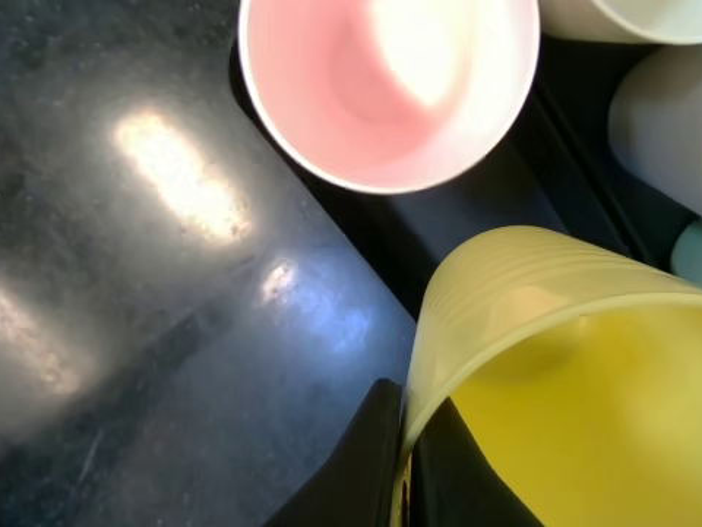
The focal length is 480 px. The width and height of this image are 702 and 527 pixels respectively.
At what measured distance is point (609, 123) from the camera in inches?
8.11

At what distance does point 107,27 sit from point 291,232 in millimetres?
112

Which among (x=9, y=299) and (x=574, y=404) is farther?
(x=9, y=299)

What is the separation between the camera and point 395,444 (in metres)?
0.08

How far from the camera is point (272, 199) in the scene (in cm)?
22.1

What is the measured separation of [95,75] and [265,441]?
19.1cm

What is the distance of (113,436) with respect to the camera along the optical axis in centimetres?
25.2

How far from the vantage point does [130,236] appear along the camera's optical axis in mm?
225

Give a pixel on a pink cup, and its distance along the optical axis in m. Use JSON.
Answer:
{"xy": [392, 81], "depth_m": 0.199}

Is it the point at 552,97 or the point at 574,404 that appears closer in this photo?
the point at 574,404

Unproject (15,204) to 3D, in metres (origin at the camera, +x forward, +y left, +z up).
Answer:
(0.219, 0.148, 0.026)

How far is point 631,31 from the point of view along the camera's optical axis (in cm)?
12.5

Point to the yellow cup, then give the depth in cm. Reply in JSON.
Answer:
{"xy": [612, 382], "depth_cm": 13.2}

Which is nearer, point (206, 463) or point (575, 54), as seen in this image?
point (575, 54)

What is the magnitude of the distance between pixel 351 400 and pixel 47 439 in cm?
15.7

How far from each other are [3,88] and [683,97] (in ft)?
0.85

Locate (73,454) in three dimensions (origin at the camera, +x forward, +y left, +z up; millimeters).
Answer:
(254, 143, -99)

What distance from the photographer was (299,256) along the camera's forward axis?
0.23 metres

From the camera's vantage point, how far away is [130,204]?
0.723 ft
